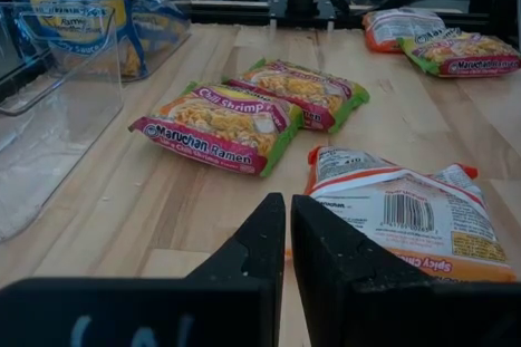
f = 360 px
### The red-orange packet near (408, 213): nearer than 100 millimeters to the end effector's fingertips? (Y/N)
N

